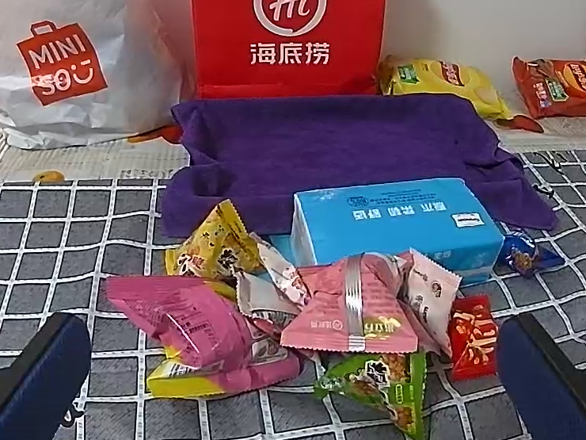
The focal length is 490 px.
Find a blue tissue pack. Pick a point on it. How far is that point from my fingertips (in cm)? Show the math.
Where the fingertips would meet: pixel (292, 305), depth ≈ 13.1 cm
Blue tissue pack: pixel (431, 216), depth ≈ 37.2 cm
Forward = object depth - fingertip depth = 37.2 - 13.1 = 24.1 cm
Right of the fingertips ≈ 10.9 cm
Down from the fingertips ≈ -0.5 cm
Total distance = √(forward² + right² + down²) = √(24.1² + 10.9² + (-0.5)²) = 26.5 cm
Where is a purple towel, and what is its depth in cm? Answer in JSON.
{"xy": [256, 151], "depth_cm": 54.6}
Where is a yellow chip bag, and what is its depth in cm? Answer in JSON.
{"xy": [397, 76], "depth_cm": 63.3}
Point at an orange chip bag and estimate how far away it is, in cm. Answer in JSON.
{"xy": [555, 87], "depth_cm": 67.0}
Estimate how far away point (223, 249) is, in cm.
36.4
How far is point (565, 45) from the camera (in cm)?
74.0
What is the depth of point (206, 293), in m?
0.299
